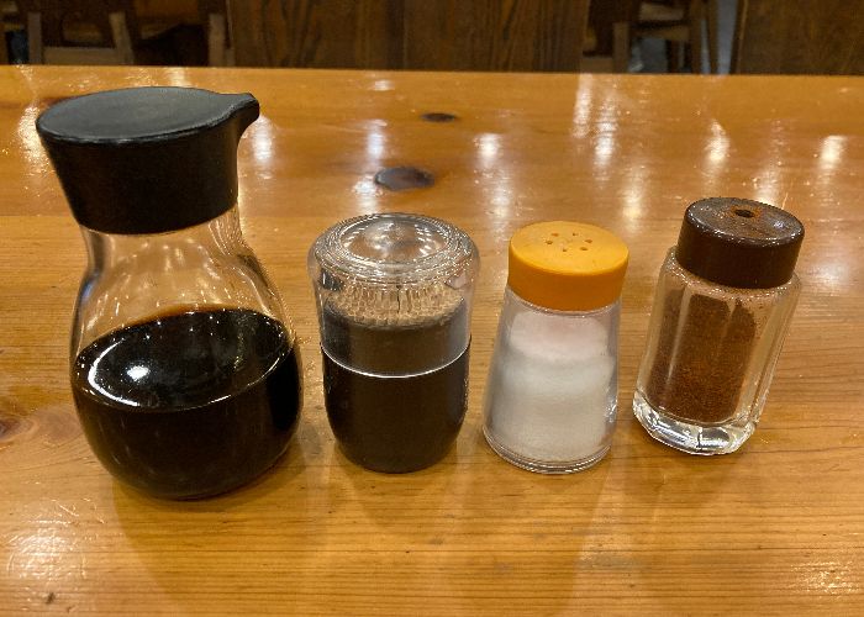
What's the biggest dimension of the clear glass lid at 395,251? A rough figure will do. -> about 2 inches
Estimate the black plastic lid at 147,154's real width, not how big it looks in the image. A rough figure will do. -> about 2 inches
Q: distance between the brown screw cap at 739,242 and the black plastic lid at 147,154? A rough figure will do. -> about 7 inches
Depth estimate for the yellow perforated cap at 567,265, please. A rough figure will do. -> about 15 inches
Quick one: is the yellow perforated cap at 567,265 under 4 inches wide? -> yes
